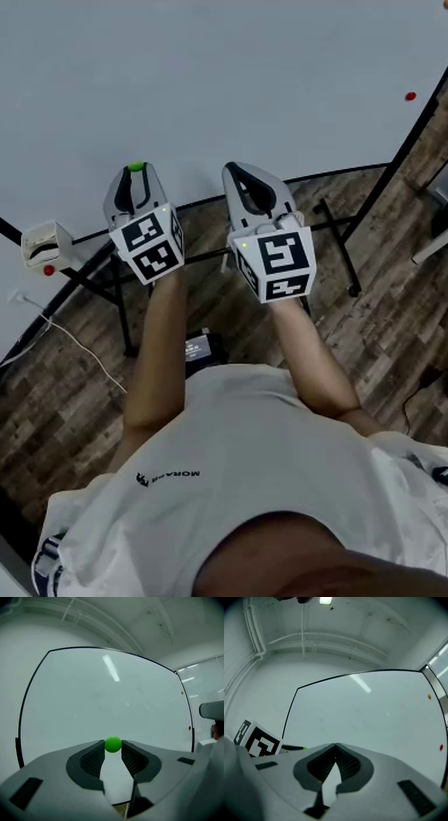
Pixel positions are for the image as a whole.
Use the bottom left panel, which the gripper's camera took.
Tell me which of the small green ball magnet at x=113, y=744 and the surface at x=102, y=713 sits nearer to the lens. The small green ball magnet at x=113, y=744
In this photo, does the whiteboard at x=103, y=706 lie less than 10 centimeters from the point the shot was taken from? No
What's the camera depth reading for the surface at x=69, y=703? 22.2 centimeters
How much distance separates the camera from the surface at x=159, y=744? 25.9 centimeters
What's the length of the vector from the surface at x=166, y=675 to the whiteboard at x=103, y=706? 57.1 centimeters
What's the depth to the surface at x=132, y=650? 165.3 centimeters
